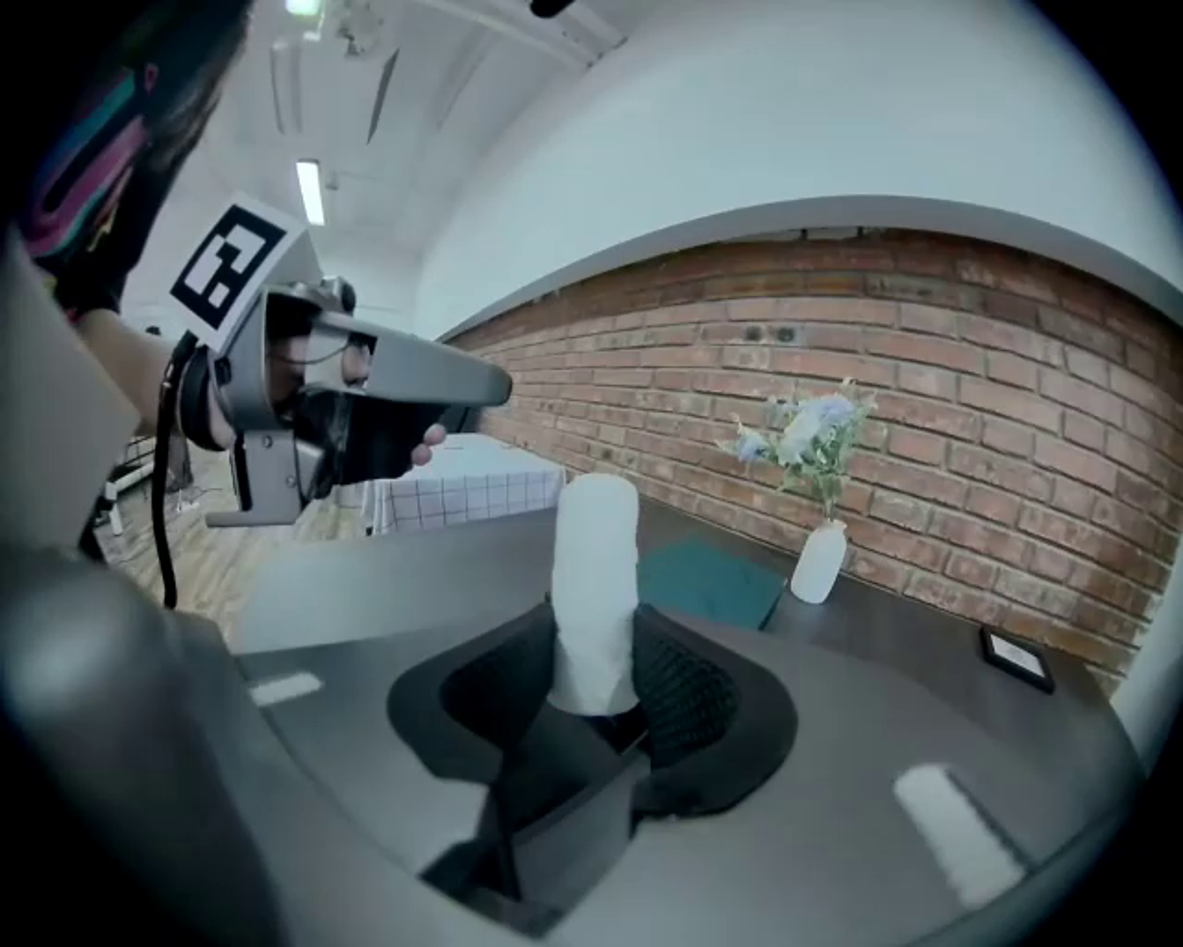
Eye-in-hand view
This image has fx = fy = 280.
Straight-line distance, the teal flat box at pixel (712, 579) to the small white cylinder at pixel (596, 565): 22.6 cm.
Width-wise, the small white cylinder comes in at 3.4 cm.
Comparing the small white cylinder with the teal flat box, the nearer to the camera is the small white cylinder.
